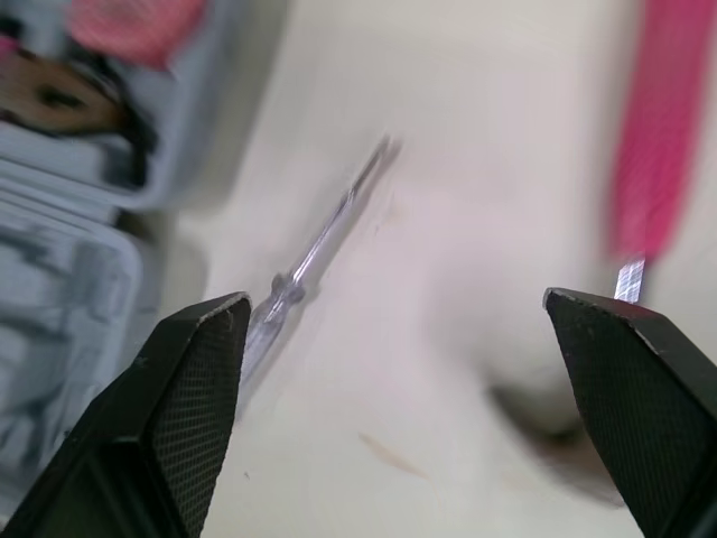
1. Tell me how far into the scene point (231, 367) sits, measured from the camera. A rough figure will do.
9 centimetres
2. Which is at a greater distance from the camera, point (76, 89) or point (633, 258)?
point (76, 89)
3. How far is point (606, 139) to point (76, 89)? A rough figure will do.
21 centimetres
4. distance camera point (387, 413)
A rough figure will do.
17 centimetres
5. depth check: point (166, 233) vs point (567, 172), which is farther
point (166, 233)
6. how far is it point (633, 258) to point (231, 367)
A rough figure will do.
13 centimetres
